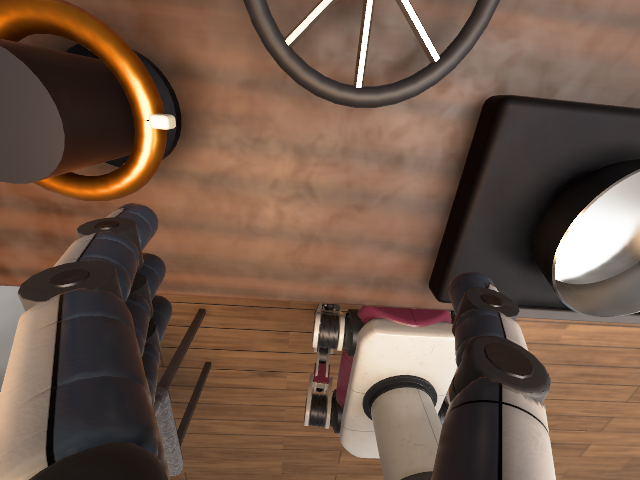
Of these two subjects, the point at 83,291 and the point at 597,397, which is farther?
the point at 597,397

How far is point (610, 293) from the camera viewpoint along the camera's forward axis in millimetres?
316

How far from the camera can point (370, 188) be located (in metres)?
0.320

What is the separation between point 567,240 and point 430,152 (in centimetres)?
17.4

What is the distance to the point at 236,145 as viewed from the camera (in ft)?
0.973

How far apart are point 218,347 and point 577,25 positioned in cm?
154.8

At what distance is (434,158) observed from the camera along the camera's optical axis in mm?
308

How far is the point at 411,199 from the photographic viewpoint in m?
0.327

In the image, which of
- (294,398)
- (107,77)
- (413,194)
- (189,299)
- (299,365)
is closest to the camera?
(107,77)

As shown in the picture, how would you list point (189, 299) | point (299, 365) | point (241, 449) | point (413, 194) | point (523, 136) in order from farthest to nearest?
1. point (241, 449)
2. point (299, 365)
3. point (189, 299)
4. point (413, 194)
5. point (523, 136)

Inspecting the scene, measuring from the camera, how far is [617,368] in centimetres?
155.0

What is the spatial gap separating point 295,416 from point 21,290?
1.895 metres

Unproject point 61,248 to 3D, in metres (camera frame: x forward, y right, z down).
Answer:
(0.343, -0.311, 0.010)

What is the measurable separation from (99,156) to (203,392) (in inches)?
65.93

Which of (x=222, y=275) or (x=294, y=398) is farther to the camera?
(x=294, y=398)

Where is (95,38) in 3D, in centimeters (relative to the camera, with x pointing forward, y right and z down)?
(18.9, -14.9, -13.4)

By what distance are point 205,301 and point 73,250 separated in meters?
1.318

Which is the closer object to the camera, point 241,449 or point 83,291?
point 83,291

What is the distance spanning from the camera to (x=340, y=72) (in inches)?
10.65

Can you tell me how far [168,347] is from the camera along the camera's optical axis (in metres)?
1.401

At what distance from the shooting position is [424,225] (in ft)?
1.121

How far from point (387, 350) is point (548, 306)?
0.396 meters

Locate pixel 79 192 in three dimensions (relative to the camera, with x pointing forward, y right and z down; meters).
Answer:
(0.233, -0.197, -0.039)
